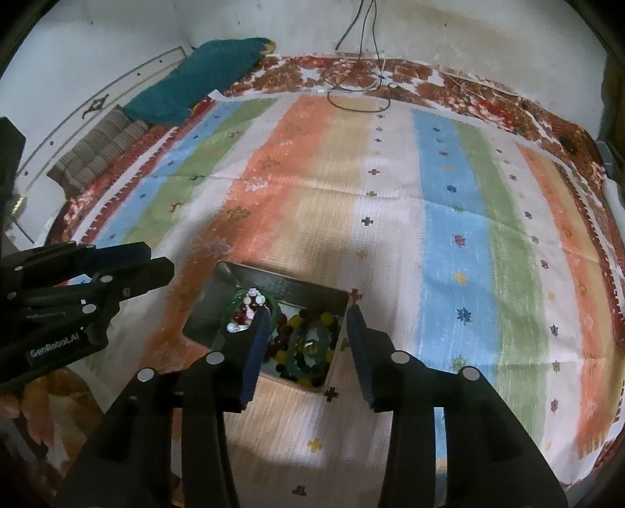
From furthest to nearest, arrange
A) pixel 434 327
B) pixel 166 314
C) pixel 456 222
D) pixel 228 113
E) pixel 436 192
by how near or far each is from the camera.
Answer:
pixel 228 113
pixel 436 192
pixel 456 222
pixel 166 314
pixel 434 327

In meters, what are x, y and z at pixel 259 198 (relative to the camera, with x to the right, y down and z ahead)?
(-0.083, -0.091, 0.369)

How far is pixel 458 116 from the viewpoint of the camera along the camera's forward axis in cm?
52.5

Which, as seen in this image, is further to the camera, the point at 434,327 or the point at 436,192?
the point at 436,192

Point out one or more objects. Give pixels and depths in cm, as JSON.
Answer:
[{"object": "dark metal tray", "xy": [281, 279], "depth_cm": 22.9}]

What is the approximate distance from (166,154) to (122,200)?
17.1 cm

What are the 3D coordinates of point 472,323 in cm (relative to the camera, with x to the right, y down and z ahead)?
(19.4, 8.2, 23.5)

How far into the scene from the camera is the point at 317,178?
38.7 centimetres

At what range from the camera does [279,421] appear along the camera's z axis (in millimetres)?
196

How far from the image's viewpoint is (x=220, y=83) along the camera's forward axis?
25.99 inches

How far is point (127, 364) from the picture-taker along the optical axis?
0.732ft

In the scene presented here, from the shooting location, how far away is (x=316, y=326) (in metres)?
0.248

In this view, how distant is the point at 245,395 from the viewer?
6.9 cm

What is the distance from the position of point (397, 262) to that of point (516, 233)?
0.247 metres

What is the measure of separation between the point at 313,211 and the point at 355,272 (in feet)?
0.380

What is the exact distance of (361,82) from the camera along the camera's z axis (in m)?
0.632

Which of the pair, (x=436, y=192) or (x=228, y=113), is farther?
(x=228, y=113)

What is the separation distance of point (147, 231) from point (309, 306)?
0.323 meters
